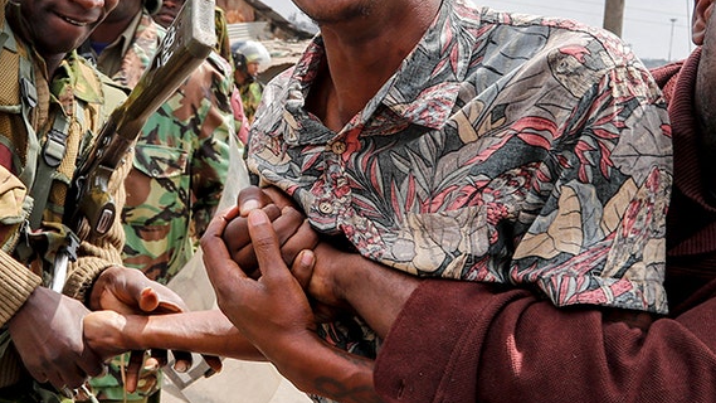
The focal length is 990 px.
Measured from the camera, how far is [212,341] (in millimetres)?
1789

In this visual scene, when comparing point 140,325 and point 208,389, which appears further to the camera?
point 208,389

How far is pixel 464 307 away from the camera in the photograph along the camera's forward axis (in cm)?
123

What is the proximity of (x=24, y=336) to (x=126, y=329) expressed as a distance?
246 millimetres

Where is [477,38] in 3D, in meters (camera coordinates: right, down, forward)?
(0.17, -0.24, 1.45)

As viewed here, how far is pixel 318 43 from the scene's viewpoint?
1.71 meters

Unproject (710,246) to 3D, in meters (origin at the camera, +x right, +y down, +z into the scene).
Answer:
(0.45, 0.06, 1.31)

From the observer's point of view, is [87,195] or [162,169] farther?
[162,169]

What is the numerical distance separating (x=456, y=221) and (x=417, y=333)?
16 centimetres

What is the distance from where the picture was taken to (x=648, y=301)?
121cm

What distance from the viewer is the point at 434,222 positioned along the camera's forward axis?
1340 mm

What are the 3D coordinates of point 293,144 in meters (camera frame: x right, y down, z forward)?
(-0.10, -0.09, 1.58)

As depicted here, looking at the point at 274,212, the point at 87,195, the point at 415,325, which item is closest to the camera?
the point at 415,325

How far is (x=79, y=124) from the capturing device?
8.02 ft

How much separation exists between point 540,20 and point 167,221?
6.70 ft

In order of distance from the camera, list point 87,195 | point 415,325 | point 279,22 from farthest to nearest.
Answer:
1. point 279,22
2. point 87,195
3. point 415,325

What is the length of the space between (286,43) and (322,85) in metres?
13.7

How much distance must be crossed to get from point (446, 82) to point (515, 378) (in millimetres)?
443

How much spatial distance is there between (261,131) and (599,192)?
63 cm

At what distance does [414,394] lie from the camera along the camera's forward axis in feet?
4.07

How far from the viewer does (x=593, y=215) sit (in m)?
1.24

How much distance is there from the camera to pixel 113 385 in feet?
9.71
